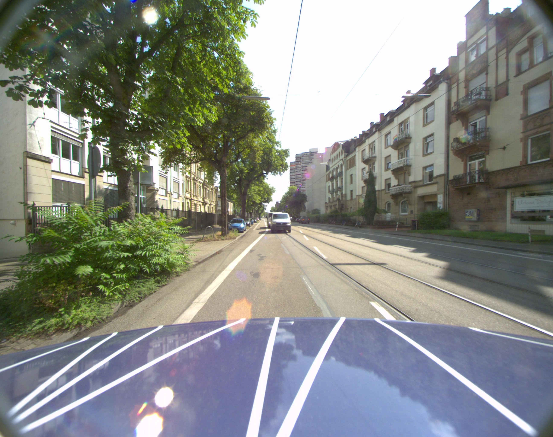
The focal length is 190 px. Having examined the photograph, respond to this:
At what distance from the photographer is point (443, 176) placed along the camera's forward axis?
66.9ft

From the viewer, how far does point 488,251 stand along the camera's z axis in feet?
31.8

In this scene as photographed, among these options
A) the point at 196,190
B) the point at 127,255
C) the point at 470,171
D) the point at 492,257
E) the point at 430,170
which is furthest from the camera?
the point at 196,190

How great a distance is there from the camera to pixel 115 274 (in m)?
3.68

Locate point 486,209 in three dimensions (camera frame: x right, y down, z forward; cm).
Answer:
(1796, -99, 1673)

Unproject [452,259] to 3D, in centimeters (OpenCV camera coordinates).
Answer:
(663, 147, 735)

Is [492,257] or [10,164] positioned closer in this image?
[492,257]

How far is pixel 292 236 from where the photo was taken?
1661 centimetres

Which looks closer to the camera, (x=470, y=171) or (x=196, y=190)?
(x=470, y=171)

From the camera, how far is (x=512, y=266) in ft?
21.3

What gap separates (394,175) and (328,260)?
2763 centimetres

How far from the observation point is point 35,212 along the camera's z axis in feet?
34.9

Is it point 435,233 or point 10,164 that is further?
point 435,233

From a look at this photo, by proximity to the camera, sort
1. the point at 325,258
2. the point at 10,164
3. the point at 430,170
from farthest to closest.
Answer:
1. the point at 430,170
2. the point at 10,164
3. the point at 325,258

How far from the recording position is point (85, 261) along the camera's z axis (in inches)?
130

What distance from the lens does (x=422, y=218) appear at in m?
19.6

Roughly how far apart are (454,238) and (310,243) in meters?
10.7

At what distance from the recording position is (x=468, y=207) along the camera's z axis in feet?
59.6

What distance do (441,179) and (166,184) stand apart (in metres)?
32.6

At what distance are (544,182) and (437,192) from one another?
803 centimetres

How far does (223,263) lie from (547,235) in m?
21.0

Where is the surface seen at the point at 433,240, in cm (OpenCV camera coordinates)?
(1098, 140, 1364)

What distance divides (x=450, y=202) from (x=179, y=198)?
112 ft
